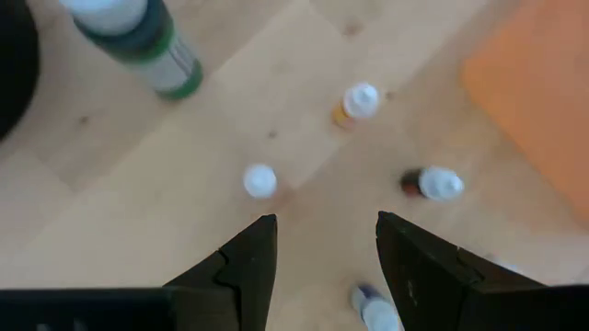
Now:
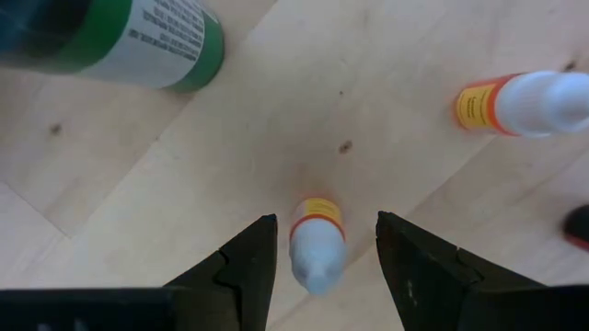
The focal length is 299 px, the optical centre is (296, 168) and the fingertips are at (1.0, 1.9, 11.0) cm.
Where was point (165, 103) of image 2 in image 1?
[160, 106]
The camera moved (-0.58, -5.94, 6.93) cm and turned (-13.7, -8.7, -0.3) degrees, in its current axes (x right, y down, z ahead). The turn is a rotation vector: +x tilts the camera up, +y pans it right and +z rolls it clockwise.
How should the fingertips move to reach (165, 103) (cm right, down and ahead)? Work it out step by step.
Match in image 1: (160, 106)
Lens distortion: small
Corrected for the turn = (160, 106) rotated by (13.7, 8.7, 0.3) degrees = (204, 31)
Disparity in y = 31 - 103 = -72 px
Pixels from centre = 31 - 168 = -137 px
Depth = (focal length × move down - pixels from centre × move ahead) / disparity = (299 × (-5.94) - (-137) × 6.93) / (-72) = (-1776.06 - (-949.41)) / (-72) = -826.65 / (-72) = 11.5 cm
Right of the camera = (x - centre x) × depth / focal length = (165 - 296) × 11.5 / 299 = -5.0 cm
Down from the camera = (y - centre y) × depth / focal length = (103 - 168) × 11.5 / 299 = -2.5 cm
From the fingertips = (right, down, depth) - fingertips = (-5.0, -2.5, 11.5) - (1.0, 1.9, 11.0) = (-6.0, -4.4, 0.5) cm
Between the fingers? no
